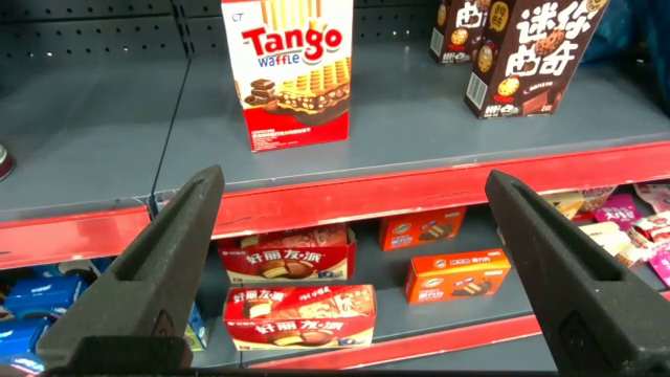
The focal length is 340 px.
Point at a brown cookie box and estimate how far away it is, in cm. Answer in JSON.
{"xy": [538, 30], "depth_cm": 30.4}
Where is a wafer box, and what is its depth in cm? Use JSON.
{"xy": [289, 35], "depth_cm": 25.8}
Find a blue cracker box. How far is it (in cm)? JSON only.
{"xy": [43, 296], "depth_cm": 49.8}
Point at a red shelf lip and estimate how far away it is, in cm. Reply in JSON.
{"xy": [298, 205], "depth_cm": 30.2}
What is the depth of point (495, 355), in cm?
61.5
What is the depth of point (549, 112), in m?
0.366
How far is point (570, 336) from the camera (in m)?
0.080
